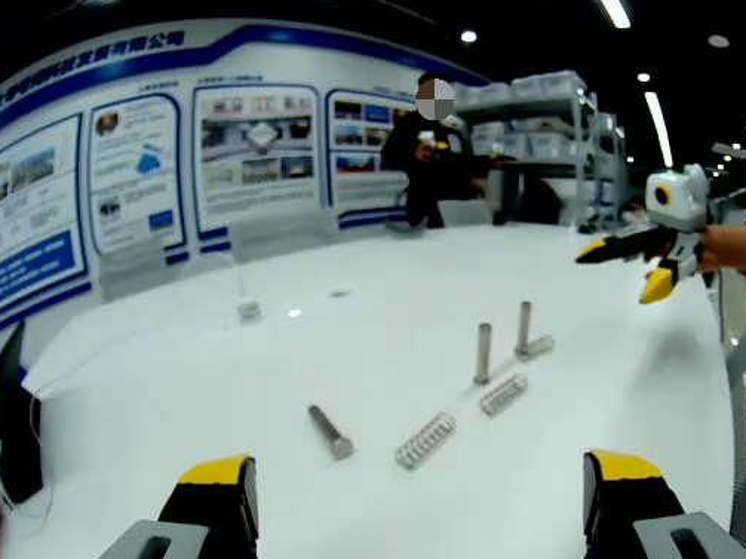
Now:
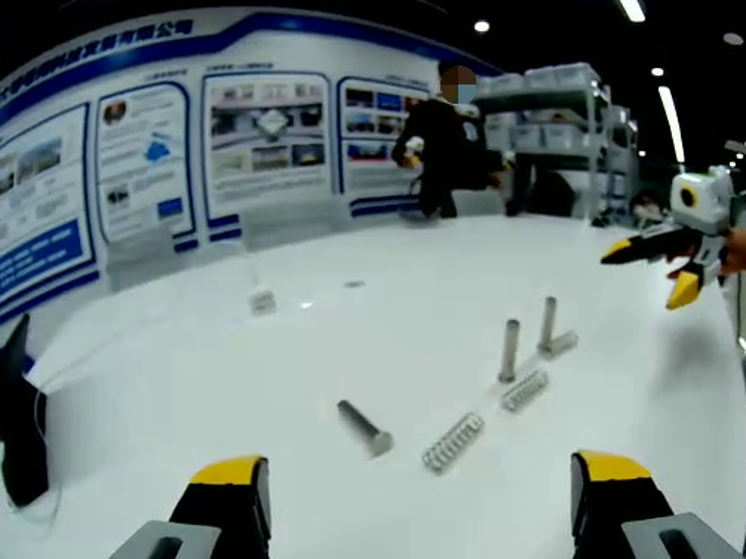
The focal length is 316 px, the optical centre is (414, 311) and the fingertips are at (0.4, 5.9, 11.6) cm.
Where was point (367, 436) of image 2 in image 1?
[329, 441]
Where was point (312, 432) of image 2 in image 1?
[289, 434]
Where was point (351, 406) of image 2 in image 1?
[320, 411]
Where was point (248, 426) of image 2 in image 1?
[231, 429]
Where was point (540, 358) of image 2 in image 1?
[517, 361]
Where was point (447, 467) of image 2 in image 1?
[418, 465]
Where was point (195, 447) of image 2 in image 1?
[178, 450]
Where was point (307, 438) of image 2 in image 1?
[285, 440]
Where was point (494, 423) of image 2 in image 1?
[468, 424]
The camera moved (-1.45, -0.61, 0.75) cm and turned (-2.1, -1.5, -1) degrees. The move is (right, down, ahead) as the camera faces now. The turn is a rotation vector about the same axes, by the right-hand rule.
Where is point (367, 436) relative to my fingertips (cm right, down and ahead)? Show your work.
Match in image 1: (329, 441)
Lens distortion: too large to triangulate
Depth by eye ≈ 19.9 cm
Right of the camera ≈ -3.2 cm
Down from the camera ≈ 8.4 cm
From the fingertips = (right, down, depth) − fingertips = (-3.2, 8.4, 19.9) − (0.4, 5.9, 11.6) = (-3.6, 2.5, 8.3) cm
Between the fingers? no
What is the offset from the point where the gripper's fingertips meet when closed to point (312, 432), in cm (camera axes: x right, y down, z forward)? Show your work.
Match in image 1: (289, 434)
Lens distortion: too large to triangulate
Depth by eye ≈ 21.9 cm
Right of the camera ≈ -7.8 cm
Down from the camera ≈ 9.2 cm
From the fingertips = (right, down, depth) − fingertips = (-7.8, 9.2, 21.9) − (0.4, 5.9, 11.6) = (-8.2, 3.3, 10.3) cm
Between the fingers? no
